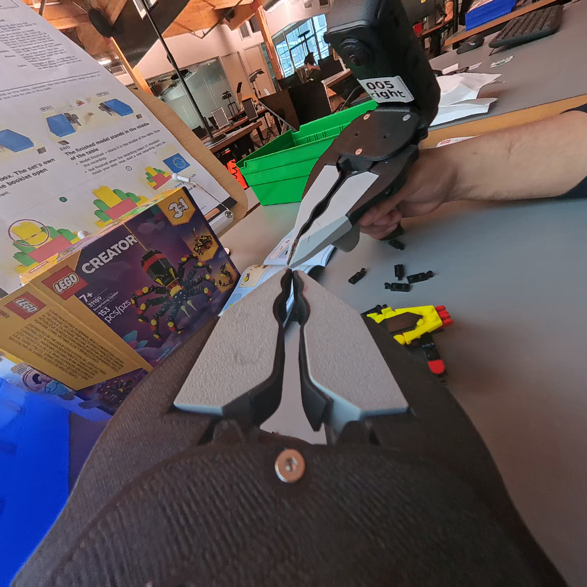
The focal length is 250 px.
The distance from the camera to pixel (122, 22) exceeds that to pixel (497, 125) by four hundred twenty centimetres.
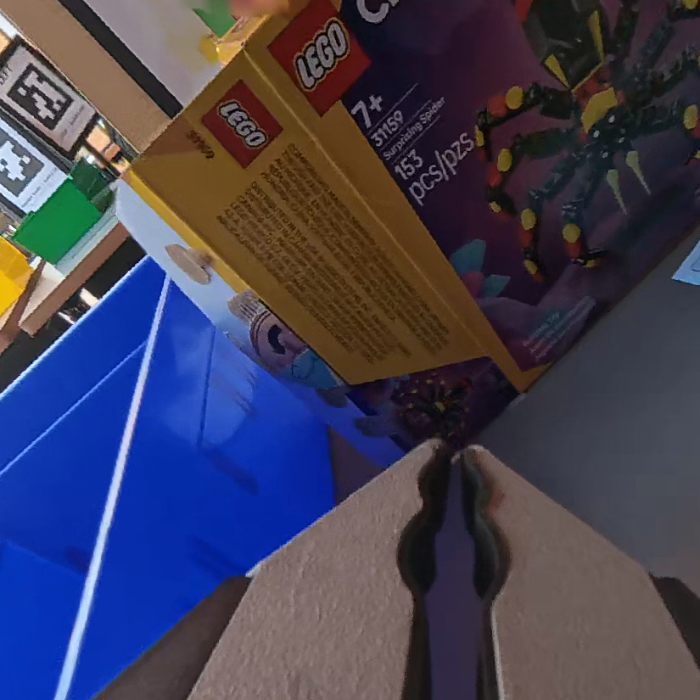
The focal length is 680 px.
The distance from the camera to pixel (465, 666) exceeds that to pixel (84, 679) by six centimetres.
